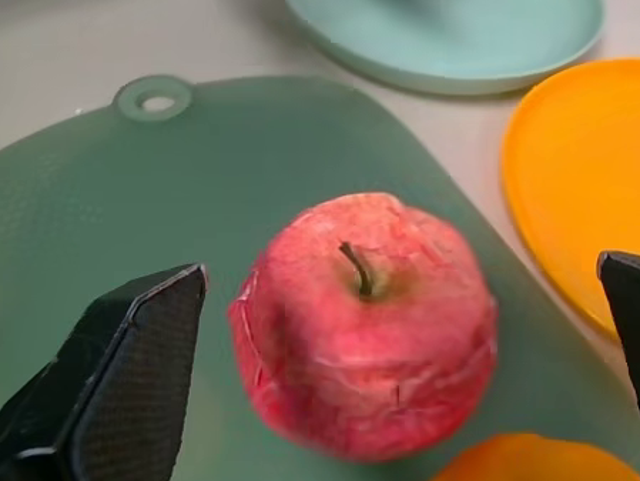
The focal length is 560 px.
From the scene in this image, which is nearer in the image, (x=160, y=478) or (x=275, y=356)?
(x=160, y=478)

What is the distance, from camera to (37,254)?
226 mm

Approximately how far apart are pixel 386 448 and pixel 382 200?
71 mm

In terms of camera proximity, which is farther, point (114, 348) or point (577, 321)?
point (577, 321)

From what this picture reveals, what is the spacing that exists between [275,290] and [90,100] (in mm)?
192

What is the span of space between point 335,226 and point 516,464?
7.8 cm

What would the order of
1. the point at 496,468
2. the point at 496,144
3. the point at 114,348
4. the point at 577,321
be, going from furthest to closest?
the point at 496,144 → the point at 577,321 → the point at 496,468 → the point at 114,348

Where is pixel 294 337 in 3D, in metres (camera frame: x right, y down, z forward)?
(-0.006, 0.025, 0.143)

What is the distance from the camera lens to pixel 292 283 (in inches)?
5.84

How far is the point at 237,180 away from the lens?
0.257 metres

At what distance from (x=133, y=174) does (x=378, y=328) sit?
0.158m

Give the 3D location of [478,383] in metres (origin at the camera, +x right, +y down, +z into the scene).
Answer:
(0.044, 0.040, 0.154)

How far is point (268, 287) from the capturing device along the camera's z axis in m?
0.150

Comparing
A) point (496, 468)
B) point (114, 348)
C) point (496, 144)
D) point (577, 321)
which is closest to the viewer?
point (114, 348)

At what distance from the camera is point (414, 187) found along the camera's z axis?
0.260 meters

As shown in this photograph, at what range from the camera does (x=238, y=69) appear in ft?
1.019

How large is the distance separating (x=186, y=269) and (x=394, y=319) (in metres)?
0.067

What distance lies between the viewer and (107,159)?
0.855ft

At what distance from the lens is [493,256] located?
23.7cm

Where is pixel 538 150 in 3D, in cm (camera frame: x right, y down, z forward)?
(11.0, -4.5, 27.9)

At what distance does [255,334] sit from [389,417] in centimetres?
4.1

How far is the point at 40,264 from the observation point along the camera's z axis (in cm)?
22.3

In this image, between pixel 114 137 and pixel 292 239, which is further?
pixel 114 137
